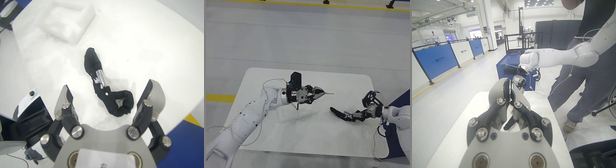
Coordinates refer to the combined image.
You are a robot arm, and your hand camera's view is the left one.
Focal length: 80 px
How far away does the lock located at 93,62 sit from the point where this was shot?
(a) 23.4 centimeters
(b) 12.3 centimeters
a
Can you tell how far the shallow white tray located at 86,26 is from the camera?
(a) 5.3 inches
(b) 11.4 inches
b
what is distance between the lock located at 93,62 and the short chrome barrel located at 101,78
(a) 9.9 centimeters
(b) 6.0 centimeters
b
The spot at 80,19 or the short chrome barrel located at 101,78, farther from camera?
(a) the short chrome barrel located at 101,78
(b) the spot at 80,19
b
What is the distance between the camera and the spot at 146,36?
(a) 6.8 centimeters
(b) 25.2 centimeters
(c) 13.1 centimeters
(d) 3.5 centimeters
b
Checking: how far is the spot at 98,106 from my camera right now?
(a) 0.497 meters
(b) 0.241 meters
b
